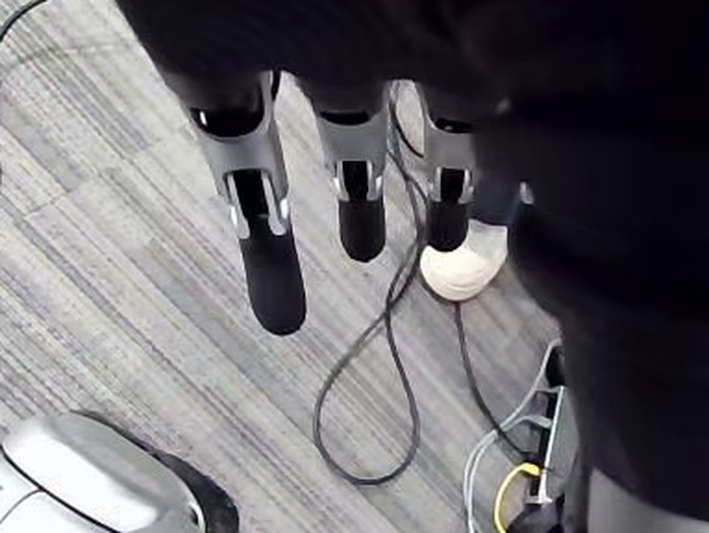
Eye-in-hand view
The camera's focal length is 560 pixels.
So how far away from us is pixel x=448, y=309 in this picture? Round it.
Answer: 77cm
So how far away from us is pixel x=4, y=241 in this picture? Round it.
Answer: 58cm
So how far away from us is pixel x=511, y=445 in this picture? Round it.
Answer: 73cm
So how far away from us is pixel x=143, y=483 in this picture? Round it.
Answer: 27cm
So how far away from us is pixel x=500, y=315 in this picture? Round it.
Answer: 80cm
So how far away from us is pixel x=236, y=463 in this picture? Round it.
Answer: 60cm
